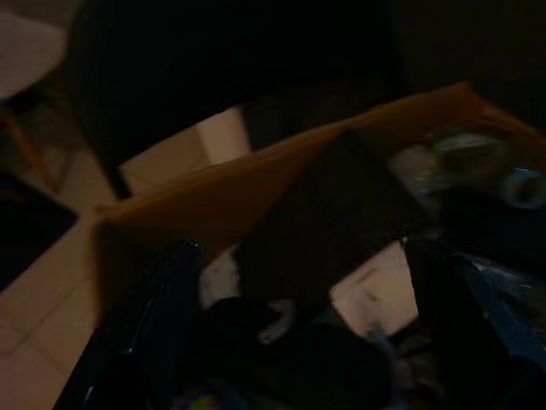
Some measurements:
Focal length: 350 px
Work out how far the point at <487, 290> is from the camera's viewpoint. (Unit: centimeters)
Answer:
about 7.6 cm
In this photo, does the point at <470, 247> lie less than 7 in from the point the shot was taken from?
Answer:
no
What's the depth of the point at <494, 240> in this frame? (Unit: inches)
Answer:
about 13.0 in
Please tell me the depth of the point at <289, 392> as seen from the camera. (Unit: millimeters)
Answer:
about 288 mm
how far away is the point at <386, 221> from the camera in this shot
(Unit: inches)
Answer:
about 12.2 in
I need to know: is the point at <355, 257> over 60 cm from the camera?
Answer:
no
